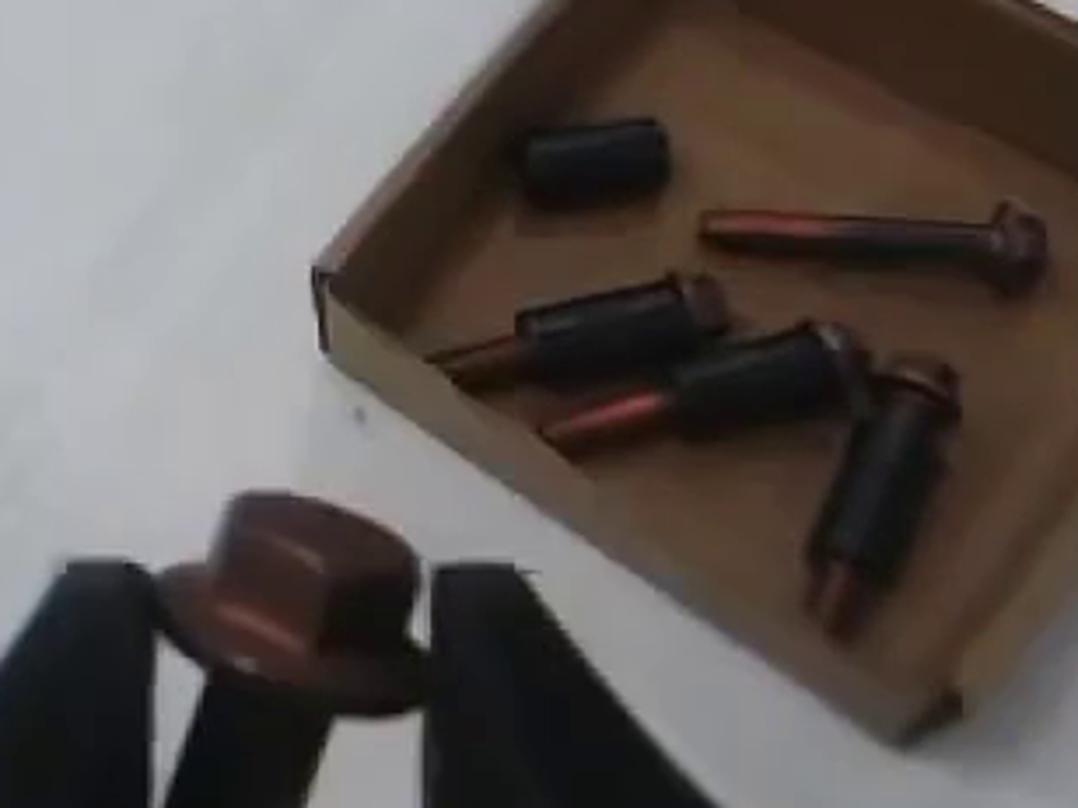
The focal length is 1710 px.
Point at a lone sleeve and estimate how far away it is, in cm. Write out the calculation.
Position in the image: (596, 155)
Edges: (520, 174), (670, 155)
Size in pixels = √((670 − 520)² + (174 − 155)²) = 151 px
Real size ≈ 3.5 cm
Depth = focal length × real size ÷ size in pixels = 1710 × 3.5 ÷ 151 = 39.6 cm
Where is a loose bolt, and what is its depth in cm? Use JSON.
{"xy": [883, 243], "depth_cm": 39.4}
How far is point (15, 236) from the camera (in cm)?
41.8
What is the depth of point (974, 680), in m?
0.313
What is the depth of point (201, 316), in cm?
40.4
